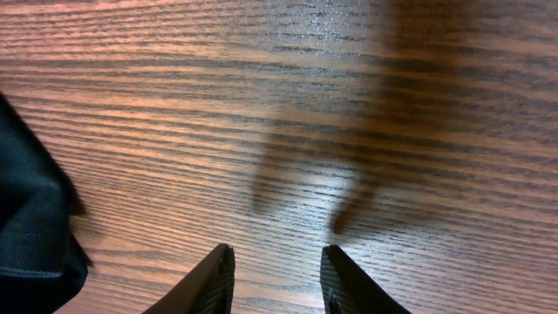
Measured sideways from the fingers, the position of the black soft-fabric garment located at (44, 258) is 11.4 centimetres to the left.
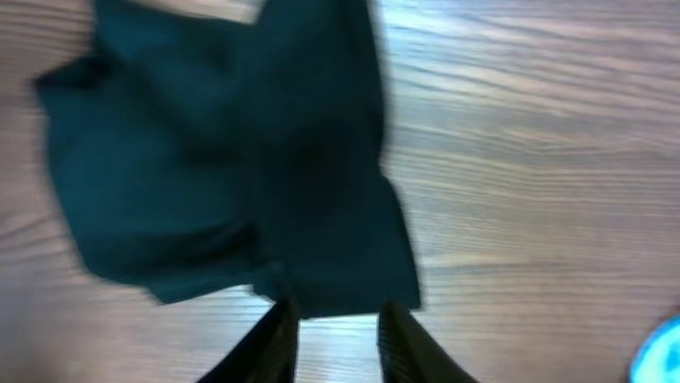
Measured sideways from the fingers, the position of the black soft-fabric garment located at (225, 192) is 8.4 centimetres to the left.
